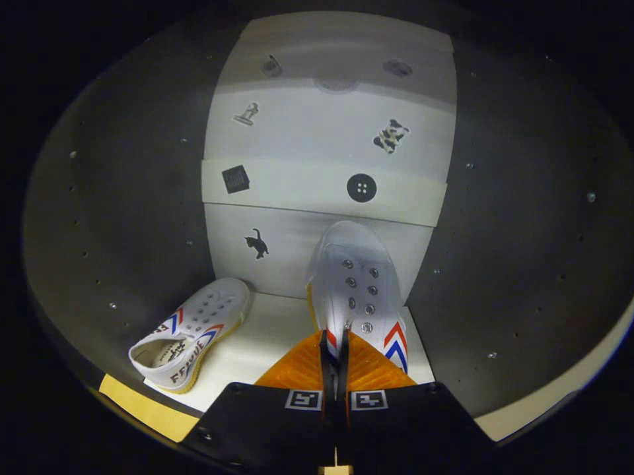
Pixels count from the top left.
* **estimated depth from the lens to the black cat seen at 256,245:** 32.2 cm
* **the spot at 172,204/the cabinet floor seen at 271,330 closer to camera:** The spot at 172,204
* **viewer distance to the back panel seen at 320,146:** 25.5 cm
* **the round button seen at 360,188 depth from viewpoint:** 27.2 cm
